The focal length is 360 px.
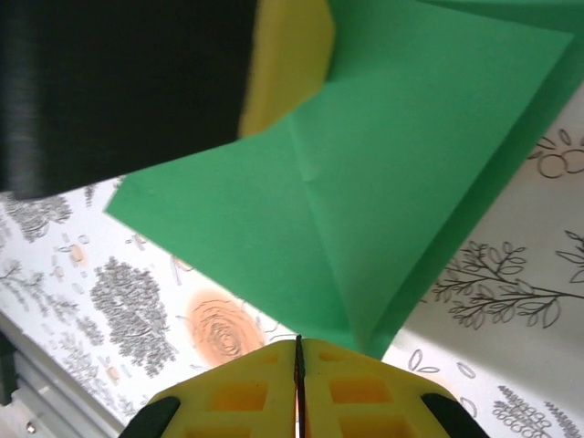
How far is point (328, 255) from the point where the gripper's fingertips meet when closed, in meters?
0.030

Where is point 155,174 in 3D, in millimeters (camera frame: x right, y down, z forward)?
(-52, -16, 133)

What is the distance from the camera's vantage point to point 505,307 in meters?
0.087

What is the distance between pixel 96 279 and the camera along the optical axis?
17.8 centimetres

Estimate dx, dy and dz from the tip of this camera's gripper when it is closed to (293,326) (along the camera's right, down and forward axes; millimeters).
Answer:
(-2, 1, 29)

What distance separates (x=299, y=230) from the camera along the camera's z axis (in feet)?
0.362

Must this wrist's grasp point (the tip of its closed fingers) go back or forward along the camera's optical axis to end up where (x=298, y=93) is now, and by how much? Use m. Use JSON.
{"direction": "back", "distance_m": 0.018}

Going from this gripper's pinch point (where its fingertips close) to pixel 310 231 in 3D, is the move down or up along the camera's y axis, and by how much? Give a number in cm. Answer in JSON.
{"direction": "up", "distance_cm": 3.2}

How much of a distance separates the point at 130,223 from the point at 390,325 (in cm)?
11.2

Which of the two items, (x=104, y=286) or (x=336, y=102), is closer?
(x=336, y=102)

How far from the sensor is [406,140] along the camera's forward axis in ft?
0.285

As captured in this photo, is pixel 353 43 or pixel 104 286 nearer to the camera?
pixel 353 43

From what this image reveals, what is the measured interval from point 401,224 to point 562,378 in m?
0.053

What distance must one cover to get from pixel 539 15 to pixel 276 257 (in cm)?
9.0

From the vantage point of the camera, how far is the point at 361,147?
0.304ft

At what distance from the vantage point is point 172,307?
15.3 cm

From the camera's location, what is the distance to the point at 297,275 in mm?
115

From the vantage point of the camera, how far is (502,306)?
88mm

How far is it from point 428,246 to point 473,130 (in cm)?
3.1

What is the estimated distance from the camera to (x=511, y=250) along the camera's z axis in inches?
3.27

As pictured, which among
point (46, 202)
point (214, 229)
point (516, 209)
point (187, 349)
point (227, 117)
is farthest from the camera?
point (46, 202)

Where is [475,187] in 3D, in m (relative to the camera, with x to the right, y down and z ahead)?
(0.042, -0.007, 0.083)

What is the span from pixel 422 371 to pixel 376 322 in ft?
0.064

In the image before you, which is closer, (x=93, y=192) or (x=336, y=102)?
(x=336, y=102)

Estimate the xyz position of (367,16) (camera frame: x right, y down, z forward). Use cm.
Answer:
(1.7, -4.7, 8.3)

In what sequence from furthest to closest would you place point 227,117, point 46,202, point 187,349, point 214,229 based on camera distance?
point 46,202 > point 187,349 > point 214,229 > point 227,117
